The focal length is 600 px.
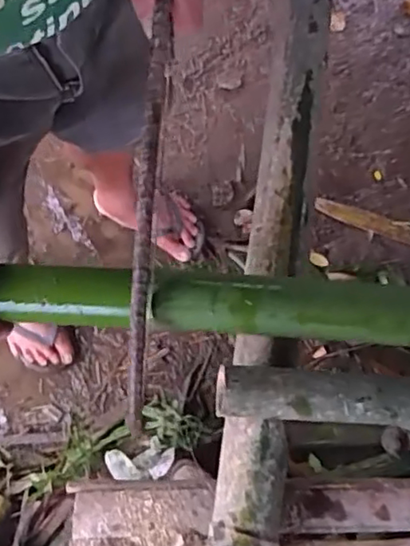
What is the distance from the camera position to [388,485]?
591 millimetres

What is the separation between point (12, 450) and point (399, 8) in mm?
1235

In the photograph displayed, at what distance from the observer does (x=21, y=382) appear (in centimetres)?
114.3

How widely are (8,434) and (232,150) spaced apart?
0.735 m

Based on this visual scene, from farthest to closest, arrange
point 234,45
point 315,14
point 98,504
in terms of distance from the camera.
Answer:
point 234,45 → point 315,14 → point 98,504

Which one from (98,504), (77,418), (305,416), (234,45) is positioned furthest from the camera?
(234,45)

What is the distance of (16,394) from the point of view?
1135 millimetres

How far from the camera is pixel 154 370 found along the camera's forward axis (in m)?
1.165

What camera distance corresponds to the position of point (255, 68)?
1318mm

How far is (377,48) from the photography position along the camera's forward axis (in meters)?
1.348

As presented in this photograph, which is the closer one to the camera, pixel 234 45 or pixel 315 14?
pixel 315 14

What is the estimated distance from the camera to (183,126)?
1298 millimetres

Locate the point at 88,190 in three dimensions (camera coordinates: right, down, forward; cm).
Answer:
(-24.2, -17.2, 123.8)

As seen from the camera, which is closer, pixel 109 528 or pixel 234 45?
pixel 109 528

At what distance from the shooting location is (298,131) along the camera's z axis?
629mm

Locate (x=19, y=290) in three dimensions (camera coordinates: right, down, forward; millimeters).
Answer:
(-162, 15, 513)

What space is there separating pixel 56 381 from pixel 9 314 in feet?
2.138

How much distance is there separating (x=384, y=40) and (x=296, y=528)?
112.8 cm

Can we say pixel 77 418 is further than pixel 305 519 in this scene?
Yes

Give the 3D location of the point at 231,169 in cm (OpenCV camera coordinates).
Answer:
(5.5, -21.9, 128.4)

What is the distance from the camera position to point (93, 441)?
1088 mm

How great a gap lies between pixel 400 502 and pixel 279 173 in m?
0.337

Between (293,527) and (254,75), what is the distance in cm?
100.3
